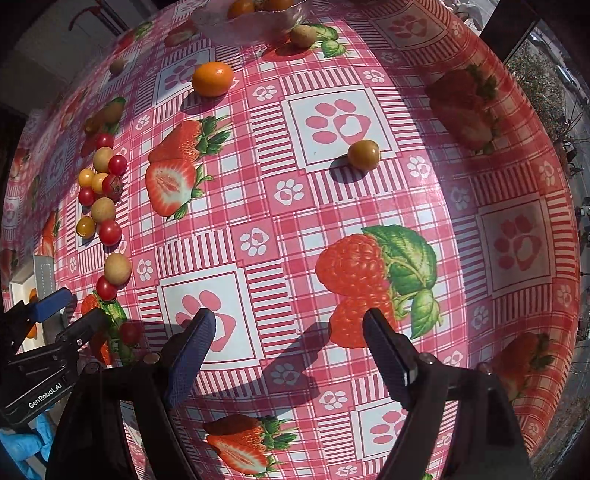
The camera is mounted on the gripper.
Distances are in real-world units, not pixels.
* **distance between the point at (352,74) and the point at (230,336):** 23.6cm
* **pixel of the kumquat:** (212,79)
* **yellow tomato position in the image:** (364,154)
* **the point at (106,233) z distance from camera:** 14.7cm
